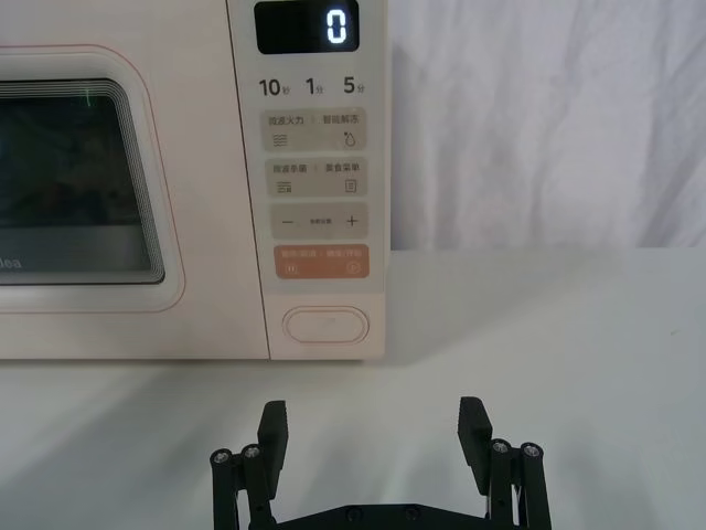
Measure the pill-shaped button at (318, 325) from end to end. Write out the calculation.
Physical size ≈ 5.8 cm
Edge pixels: (282, 325), (368, 325)
Apparent size = 368 - 282 = 86 px
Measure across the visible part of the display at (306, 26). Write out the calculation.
Physical size ≈ 5.2 cm
Edge pixels: (256, 28), (358, 25)
Apparent size = √((358 - 256)² + (28 - 25)²) = 102 px
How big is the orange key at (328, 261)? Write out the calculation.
Physical size ≈ 5.9 cm
Edge pixels: (275, 261), (368, 261)
Apparent size = 368 - 275 = 93 px
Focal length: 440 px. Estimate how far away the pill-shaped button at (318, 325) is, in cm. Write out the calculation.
Distance from the camera = focal length × physical size / apparent size = 440 × 5.8 / 86 = 29.7 cm
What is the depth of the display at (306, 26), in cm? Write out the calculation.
Distance from the camera = focal length × physical size / apparent size = 440 × 5.2 / 102 = 22.4 cm
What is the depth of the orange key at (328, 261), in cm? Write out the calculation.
Distance from the camera = focal length × physical size / apparent size = 440 × 5.9 / 93 = 27.9 cm
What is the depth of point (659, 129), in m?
0.53
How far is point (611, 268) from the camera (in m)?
0.47
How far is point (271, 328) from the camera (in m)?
0.30
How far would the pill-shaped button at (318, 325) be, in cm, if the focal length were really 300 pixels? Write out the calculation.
Distance from the camera = focal length × physical size / apparent size = 300 × 5.8 / 86 = 20.2 cm
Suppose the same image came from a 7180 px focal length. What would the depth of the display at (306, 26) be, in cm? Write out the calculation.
Distance from the camera = focal length × physical size / apparent size = 7180 × 5.2 / 102 = 366.0 cm
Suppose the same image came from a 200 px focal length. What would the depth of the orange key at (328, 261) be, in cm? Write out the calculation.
Distance from the camera = focal length × physical size / apparent size = 200 × 5.9 / 93 = 12.7 cm
